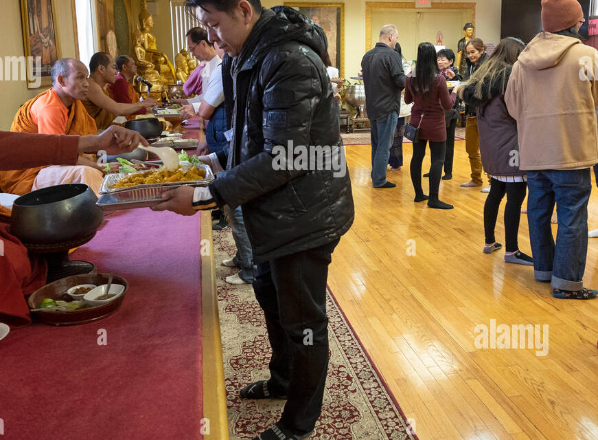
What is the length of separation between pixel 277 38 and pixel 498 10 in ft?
43.3

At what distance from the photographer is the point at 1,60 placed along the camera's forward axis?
3582 mm

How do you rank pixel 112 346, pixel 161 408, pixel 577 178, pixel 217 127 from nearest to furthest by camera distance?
1. pixel 161 408
2. pixel 112 346
3. pixel 577 178
4. pixel 217 127

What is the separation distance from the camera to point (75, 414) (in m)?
1.29

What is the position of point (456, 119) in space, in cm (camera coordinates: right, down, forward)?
(178, -113, 625)

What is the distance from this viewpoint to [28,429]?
1.24m

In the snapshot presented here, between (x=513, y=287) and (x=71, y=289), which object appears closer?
(x=71, y=289)

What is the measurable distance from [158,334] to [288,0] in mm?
11675

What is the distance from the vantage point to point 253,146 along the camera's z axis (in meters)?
1.67

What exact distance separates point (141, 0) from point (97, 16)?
4222 mm

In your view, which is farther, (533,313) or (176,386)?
(533,313)

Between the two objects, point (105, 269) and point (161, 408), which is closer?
point (161, 408)

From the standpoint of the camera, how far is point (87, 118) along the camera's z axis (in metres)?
3.40

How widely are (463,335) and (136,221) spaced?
1714 mm

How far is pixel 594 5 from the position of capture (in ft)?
37.2

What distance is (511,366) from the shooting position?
7.92 feet

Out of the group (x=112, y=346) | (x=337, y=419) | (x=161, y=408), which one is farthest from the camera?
(x=337, y=419)

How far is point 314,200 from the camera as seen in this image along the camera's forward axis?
5.38 ft

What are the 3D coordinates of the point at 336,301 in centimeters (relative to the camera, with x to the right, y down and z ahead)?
(21, 45, 315)

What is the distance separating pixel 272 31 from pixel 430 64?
11.9ft

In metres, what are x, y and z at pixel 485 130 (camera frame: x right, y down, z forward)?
(1.16, -0.56, 3.46)

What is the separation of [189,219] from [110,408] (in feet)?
5.48

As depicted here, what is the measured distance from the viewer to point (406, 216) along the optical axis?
4.83 m
